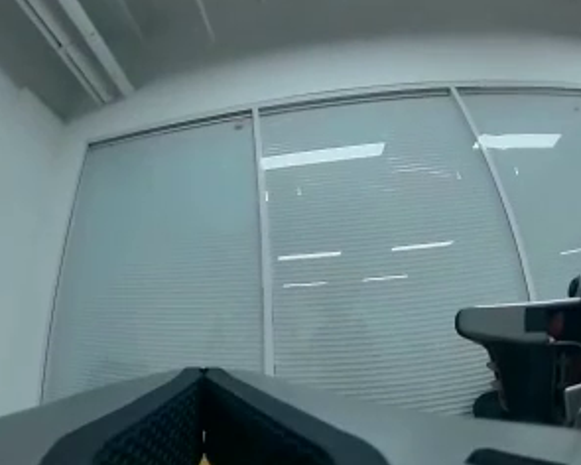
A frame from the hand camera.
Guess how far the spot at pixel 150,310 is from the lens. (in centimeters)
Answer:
121.3
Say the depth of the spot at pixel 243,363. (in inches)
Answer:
44.5
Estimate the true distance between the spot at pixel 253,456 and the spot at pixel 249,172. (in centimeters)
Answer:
145.1
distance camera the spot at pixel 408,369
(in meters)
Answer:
1.109
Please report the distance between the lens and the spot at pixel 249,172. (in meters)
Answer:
1.468
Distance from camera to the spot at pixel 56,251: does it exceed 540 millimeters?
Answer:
Yes.
